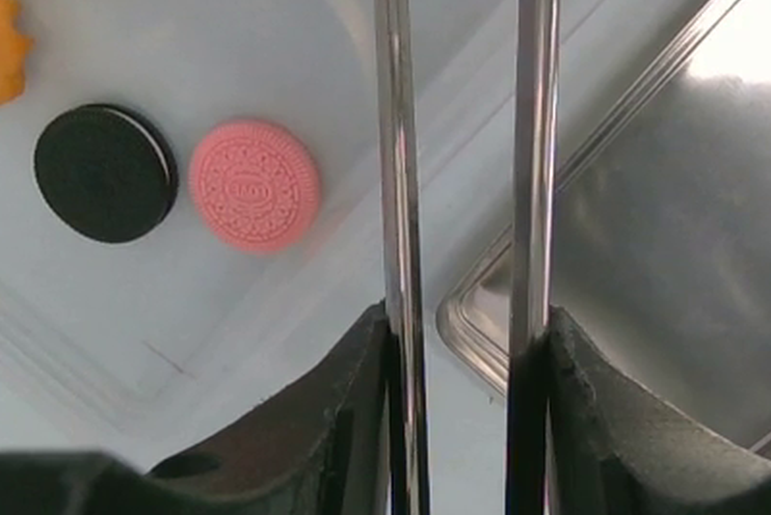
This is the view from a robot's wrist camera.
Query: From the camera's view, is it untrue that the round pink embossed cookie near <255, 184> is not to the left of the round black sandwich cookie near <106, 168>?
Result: no
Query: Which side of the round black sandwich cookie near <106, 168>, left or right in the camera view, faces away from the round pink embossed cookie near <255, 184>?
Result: left
